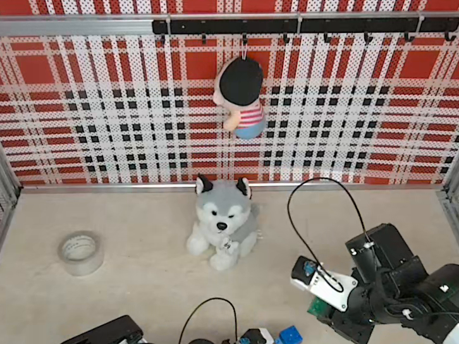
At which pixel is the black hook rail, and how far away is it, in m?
(407, 26), 0.901 m
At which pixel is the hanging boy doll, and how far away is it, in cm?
(239, 84), 94.4 cm
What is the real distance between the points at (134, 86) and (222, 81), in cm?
23.3
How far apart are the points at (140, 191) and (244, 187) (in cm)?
43.9
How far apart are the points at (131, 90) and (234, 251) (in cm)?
43.9
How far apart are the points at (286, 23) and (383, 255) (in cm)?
54.6
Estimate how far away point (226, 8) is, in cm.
91.3
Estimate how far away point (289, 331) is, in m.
0.855
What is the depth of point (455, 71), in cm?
102.3
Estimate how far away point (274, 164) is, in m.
1.268
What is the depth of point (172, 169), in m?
1.268
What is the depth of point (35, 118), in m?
1.114
